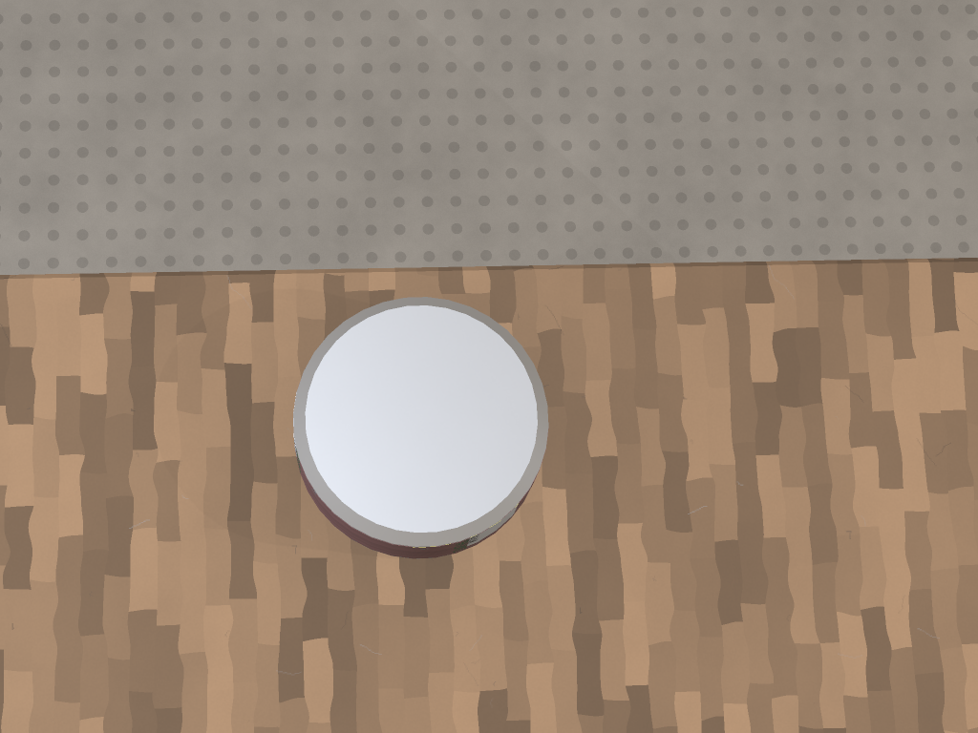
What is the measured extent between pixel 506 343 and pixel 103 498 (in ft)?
0.485

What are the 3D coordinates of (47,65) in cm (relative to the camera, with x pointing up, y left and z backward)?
(22.0, 32.2, -168.3)

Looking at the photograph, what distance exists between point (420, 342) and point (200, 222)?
36.11 inches

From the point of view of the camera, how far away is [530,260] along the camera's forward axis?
167.2 centimetres

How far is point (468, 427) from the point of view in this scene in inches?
30.07

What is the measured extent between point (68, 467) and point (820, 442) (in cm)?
26.0

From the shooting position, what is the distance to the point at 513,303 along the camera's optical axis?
0.811 metres

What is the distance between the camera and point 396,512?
2.480ft

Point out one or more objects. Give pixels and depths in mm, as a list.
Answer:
- can (419, 427): 763 mm

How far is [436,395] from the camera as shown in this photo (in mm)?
766

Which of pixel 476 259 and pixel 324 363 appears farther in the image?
pixel 476 259

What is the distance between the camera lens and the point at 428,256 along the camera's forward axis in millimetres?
1668

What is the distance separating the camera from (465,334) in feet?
2.529

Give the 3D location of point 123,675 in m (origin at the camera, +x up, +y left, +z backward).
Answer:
(-0.103, 0.122, -0.773)

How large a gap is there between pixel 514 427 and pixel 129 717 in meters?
0.161

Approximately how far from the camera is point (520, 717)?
778mm

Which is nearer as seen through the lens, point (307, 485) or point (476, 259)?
point (307, 485)
